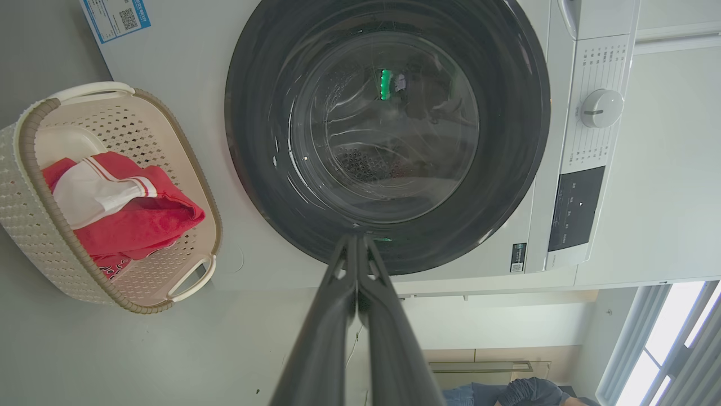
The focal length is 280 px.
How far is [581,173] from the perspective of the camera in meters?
0.434

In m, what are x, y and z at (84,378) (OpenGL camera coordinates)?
(-0.414, -0.243, -0.383)

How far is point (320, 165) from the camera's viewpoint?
47.9 cm

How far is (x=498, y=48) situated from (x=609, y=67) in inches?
6.69

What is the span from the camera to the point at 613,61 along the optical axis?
359mm

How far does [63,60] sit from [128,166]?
0.186 meters

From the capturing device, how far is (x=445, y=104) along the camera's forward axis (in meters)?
0.421

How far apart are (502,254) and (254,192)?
1.481ft

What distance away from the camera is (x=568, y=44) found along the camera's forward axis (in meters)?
0.350

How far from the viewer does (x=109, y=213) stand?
1.022 feet

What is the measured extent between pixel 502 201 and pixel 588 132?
164mm

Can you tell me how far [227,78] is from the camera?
1.269ft

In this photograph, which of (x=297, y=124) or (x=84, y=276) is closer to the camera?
(x=84, y=276)

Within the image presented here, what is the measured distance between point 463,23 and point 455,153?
17.5 centimetres

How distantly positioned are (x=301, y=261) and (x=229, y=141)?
0.256m

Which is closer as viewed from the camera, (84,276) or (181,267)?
(84,276)

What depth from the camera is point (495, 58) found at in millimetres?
349

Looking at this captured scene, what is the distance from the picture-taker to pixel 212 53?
1.273 feet

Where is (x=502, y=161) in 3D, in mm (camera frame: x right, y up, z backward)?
(205, 78, -400)

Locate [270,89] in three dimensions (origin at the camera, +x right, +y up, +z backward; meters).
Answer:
(-0.131, 0.180, -0.392)
